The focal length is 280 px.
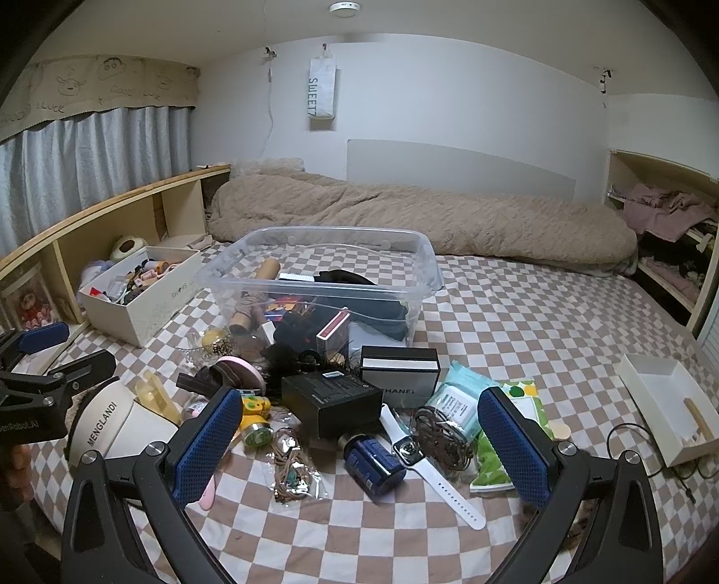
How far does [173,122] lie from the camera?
2.992 ft

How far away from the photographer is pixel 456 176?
1110 millimetres

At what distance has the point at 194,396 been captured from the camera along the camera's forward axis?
410 millimetres

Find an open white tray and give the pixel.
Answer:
(660, 404)

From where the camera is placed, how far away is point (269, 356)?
45.5 centimetres

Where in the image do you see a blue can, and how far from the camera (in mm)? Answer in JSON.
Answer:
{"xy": [372, 462], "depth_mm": 295}

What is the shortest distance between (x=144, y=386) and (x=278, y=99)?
4.210 ft

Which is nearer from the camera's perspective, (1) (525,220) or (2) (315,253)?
(2) (315,253)

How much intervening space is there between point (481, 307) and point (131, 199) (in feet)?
3.523

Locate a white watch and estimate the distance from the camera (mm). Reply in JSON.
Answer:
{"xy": [421, 458], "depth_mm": 333}

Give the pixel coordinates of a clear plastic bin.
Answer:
(421, 265)

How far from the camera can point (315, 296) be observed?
1.246 feet

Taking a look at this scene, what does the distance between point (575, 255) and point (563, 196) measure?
487mm

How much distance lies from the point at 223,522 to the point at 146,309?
18.87 inches

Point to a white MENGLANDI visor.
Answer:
[117, 426]

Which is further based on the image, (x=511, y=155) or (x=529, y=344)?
(x=511, y=155)

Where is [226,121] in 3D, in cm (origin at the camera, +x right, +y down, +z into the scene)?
(-67.4, -94.1, 105.6)

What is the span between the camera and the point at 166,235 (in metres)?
1.027

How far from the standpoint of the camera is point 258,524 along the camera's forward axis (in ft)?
0.801

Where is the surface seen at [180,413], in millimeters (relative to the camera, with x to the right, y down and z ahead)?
(-298, 178, 368)

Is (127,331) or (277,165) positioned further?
(277,165)

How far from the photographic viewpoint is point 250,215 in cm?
98.6
